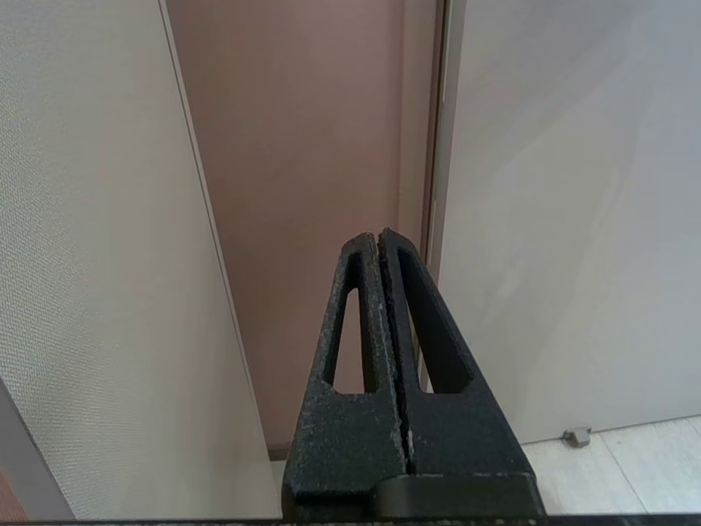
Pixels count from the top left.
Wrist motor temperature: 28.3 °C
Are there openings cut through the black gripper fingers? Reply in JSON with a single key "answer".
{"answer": "yes"}
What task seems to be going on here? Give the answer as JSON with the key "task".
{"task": "unclear; possibly approaching or moving a door or panel"}
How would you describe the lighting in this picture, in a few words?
Soft, fairly even indoor light
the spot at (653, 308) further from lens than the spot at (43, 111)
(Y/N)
Y
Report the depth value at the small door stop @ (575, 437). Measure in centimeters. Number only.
95.2
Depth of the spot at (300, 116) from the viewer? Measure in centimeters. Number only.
59.4
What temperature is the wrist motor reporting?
The wrist motor is reporting 28.3 °C.
